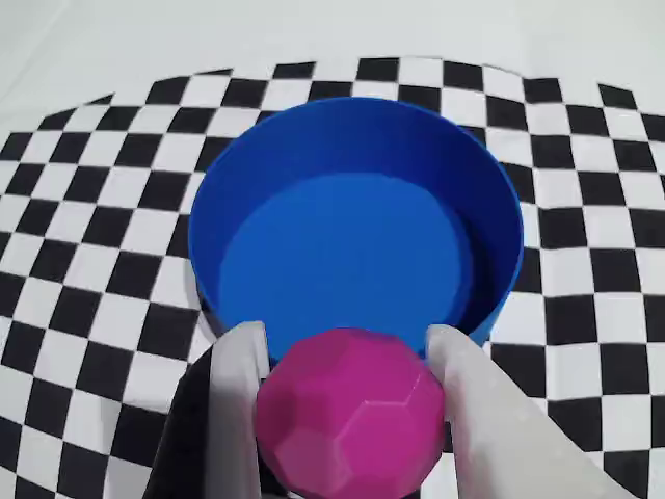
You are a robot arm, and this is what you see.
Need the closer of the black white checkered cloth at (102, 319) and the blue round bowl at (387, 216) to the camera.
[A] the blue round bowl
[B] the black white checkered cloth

B

